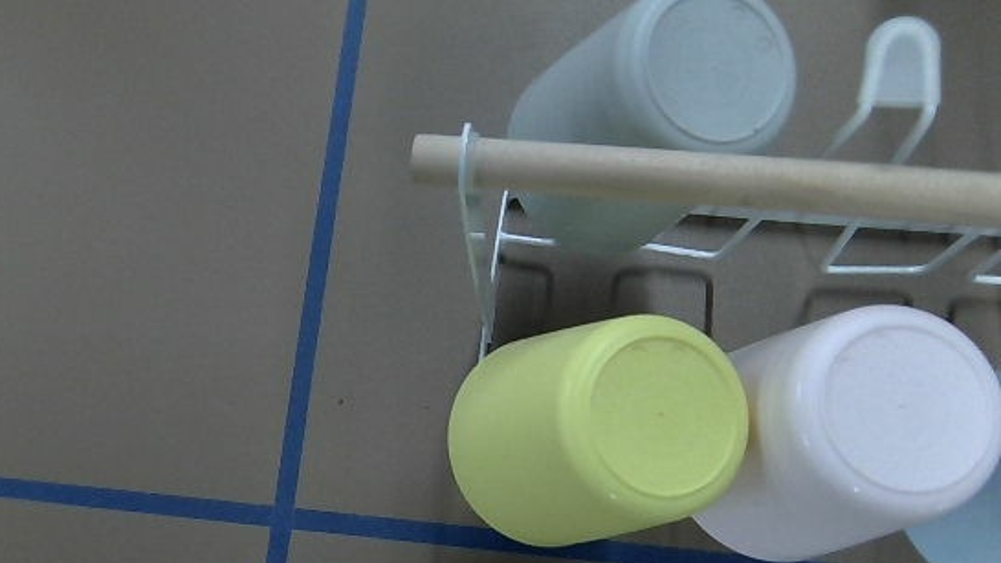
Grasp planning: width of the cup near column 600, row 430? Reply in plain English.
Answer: Measured across, the cup near column 600, row 430 comes to 59 millimetres.
